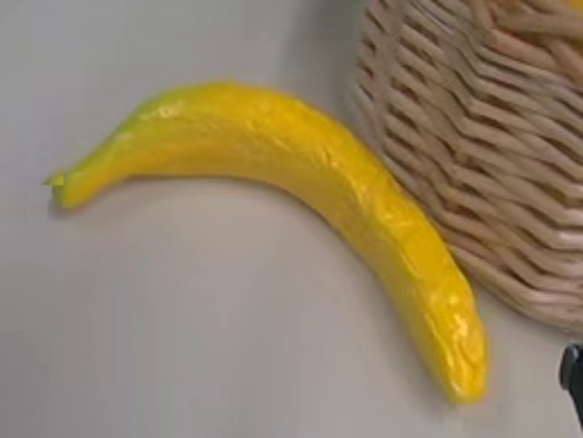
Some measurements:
1. I want to know how far the point at (523, 168) is from the camera.
10.3 inches
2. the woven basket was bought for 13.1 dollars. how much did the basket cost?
the basket cost 13.1 dollars.
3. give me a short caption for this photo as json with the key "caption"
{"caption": "a curved yellow banana lying on a pale surface beside a woven basket"}
4. Need depth of the point at (107, 414) from the camera.
10.2 inches
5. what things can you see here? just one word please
fruit
6. Distance from camera to the point at (319, 34) minus distance to the point at (563, 287): what is it?
4.1 inches
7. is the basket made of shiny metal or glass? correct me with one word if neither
wicker
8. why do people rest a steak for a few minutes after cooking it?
resting helps the meat hold onto its juices when you slice it.
